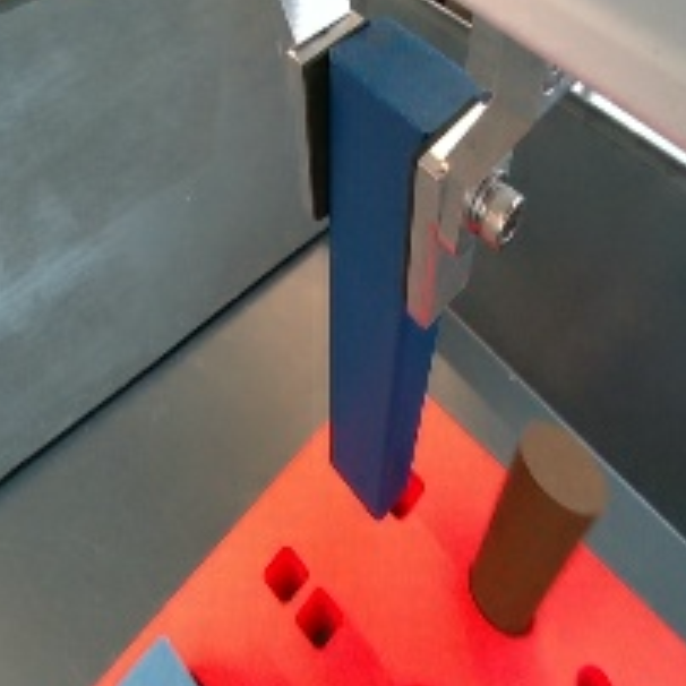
Q: Which one's nearer, the point at 480,110 or the point at 548,317?
A: Going with the point at 480,110.
Q: Which one's nearer, the point at 388,117 or the point at 657,490?
A: Going with the point at 388,117.
Q: Which one's nearer, the point at 480,382 or the point at 96,511?
A: Going with the point at 96,511.
Q: What's the depth of the point at 385,212 in this frame?
A: It's about 0.136 meters away.
Q: Find the distance between the point at 385,212 and the point at 480,110.
A: I get 0.031 meters.
Q: How far off is the point at 548,317 from the point at 657,490?
A: roughly 0.111 meters
